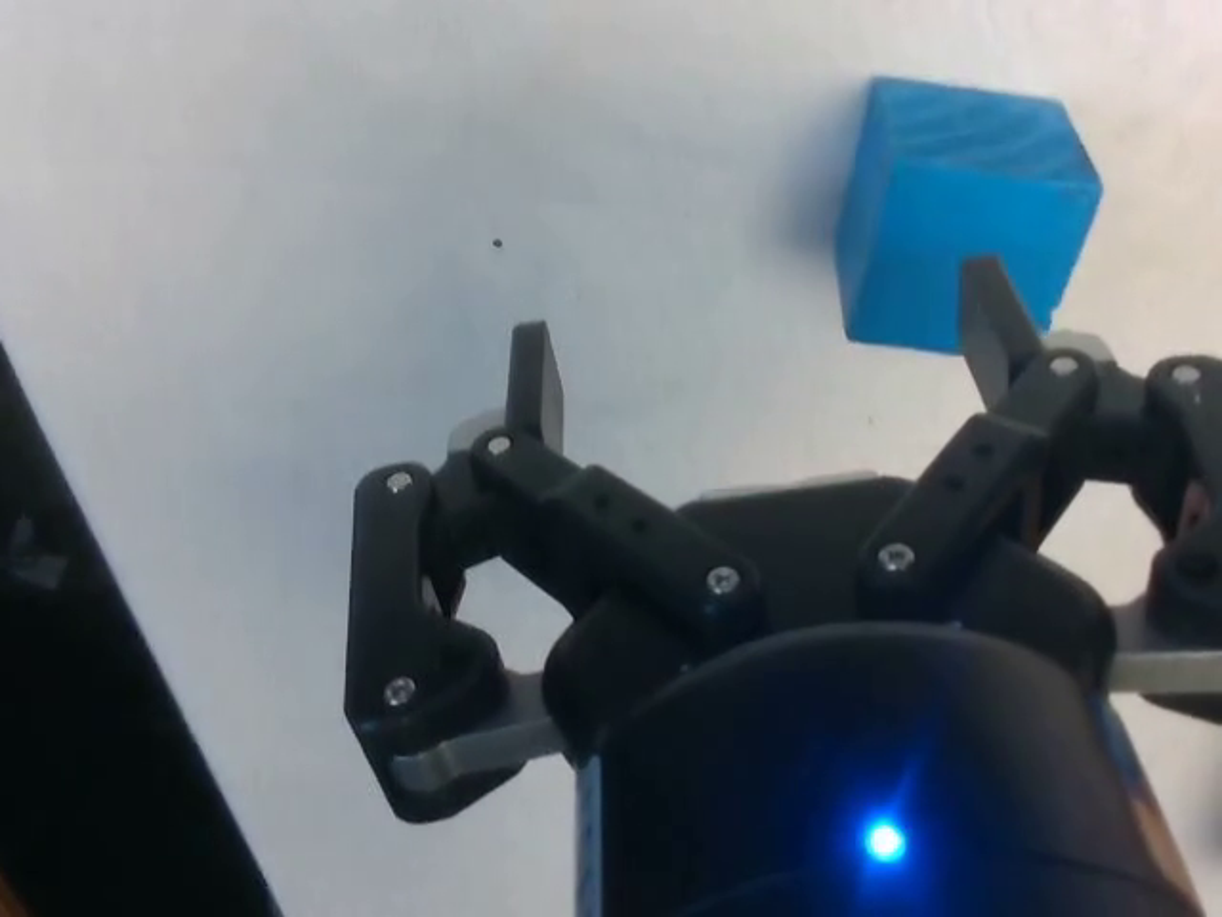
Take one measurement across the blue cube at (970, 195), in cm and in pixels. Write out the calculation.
True size ≈ 6.7 cm
Endpoints: (949, 352), (985, 91)
Apparent size = √((985 - 949)² + (352 - 91)²) = 263 px
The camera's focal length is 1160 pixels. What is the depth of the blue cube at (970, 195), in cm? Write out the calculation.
Distance = focal length × true size / apparent size = 1160 × 6.7 / 263 = 29.6 cm
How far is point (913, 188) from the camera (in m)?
0.267
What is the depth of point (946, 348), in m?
0.292
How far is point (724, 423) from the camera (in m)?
0.378
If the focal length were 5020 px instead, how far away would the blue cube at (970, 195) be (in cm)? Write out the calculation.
Distance = focal length × true size / apparent size = 5020 × 6.7 / 263 = 127.9 cm
